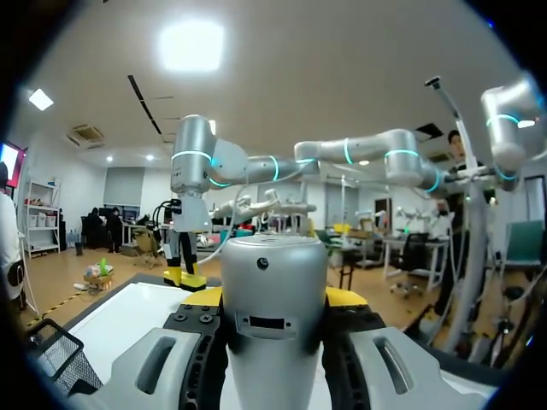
the surface at [328, 115] distance to camera (m)	2.42
camera range to the surface at [157, 186] (m)	4.20
far object the surface at [172, 134] vs the surface at [386, 88]	surface at [172, 134]
estimated depth of the surface at [367, 213] (m)	4.44
depth of the surface at [411, 194] (m)	3.88
spatial distance the surface at [386, 88] to the surface at [411, 194] (m)	3.41
